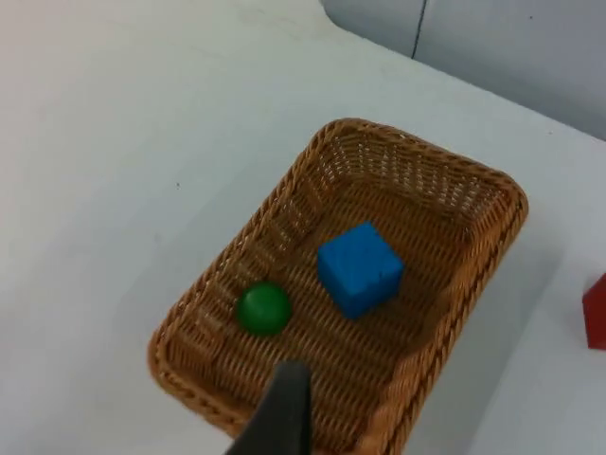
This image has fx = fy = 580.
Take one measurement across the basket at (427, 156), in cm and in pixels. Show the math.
Physical size: about 18.8 cm
Opposite edges: (238, 235), (451, 349)
Size in pixels = sqrt((451 - 238)^2 + (349 - 235)^2) = 242 px
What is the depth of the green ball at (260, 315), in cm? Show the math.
Physical size: about 4.3 cm
Opposite edges: (249, 332), (279, 287)
Size in pixels = sqrt((279 - 249)^2 + (332 - 287)^2) = 54 px
Depth = focal length * physical size / size in pixels = 580 * 4.3 / 54 = 46.2 cm
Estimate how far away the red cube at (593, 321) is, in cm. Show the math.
Physical size: about 5.2 cm
Opposite edges: (593, 284), (593, 348)
Size in pixels = 348 - 284 = 64 px
Depth = focal length * physical size / size in pixels = 580 * 5.2 / 64 = 47.1 cm
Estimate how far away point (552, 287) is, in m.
0.511
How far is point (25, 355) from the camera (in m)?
0.478
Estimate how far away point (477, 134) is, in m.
0.599
